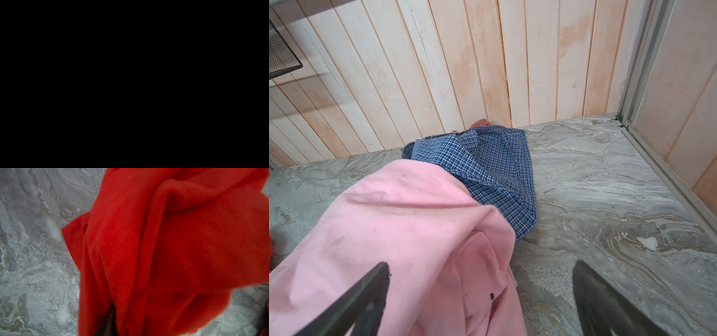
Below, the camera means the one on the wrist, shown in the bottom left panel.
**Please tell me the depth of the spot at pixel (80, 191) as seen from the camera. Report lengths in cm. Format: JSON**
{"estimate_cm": 13.4}

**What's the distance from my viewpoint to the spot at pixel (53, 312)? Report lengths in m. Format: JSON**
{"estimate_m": 0.128}

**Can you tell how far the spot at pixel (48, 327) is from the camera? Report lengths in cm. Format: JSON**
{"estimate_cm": 12.8}

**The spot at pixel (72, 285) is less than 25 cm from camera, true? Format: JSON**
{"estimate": true}

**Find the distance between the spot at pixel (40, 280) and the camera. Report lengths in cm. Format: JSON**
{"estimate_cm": 12.8}

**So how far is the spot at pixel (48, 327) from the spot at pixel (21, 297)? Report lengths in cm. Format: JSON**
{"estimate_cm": 5.2}

